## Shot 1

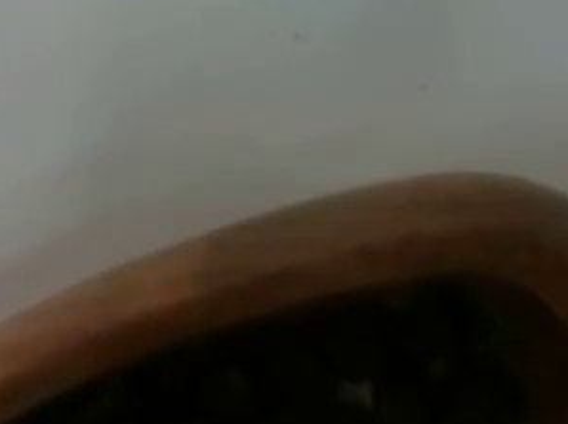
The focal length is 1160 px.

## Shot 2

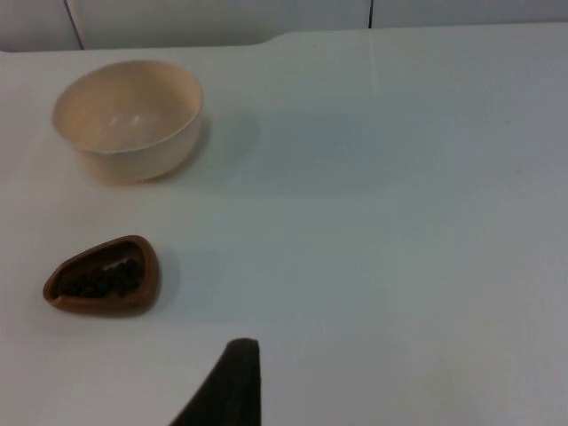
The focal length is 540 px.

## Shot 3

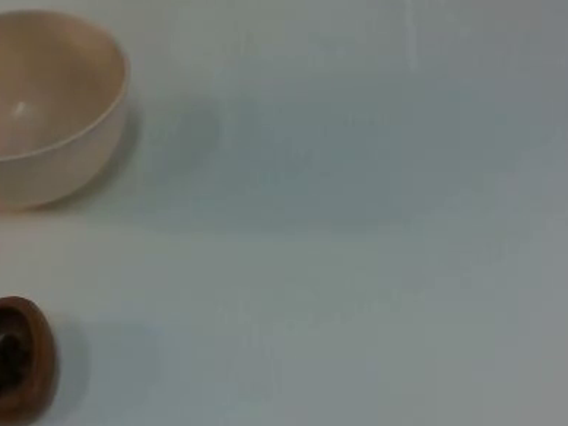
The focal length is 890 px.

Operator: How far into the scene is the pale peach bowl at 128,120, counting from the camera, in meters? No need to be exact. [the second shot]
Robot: 0.60 m, roughly.
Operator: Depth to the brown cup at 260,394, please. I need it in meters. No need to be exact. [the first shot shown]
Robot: Close to 0.14 m.
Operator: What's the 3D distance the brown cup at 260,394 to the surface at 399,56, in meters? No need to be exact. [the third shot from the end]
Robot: 0.04 m or so.
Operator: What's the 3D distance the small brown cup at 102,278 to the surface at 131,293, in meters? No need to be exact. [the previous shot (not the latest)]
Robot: It's about 0.04 m.
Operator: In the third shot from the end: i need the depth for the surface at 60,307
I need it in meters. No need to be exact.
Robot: About 0.13 m.
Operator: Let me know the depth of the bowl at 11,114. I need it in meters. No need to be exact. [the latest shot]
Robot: That's 0.60 m.
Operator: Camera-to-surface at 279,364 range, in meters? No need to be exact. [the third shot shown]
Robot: 0.47 m.
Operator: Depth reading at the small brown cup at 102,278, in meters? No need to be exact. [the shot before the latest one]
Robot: 0.47 m, roughly.
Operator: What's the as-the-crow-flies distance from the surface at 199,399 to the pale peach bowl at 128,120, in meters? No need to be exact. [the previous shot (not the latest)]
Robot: 0.55 m
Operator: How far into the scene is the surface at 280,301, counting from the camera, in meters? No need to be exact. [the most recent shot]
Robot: The surface at 280,301 sits about 0.50 m away.
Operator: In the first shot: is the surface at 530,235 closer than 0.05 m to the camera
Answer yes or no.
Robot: No
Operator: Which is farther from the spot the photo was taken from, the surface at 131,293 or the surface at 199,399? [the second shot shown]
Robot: It's the surface at 131,293.
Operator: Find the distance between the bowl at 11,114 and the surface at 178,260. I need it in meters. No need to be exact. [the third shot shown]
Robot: ~0.17 m
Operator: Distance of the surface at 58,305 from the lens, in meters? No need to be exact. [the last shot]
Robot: It's 0.50 m away.
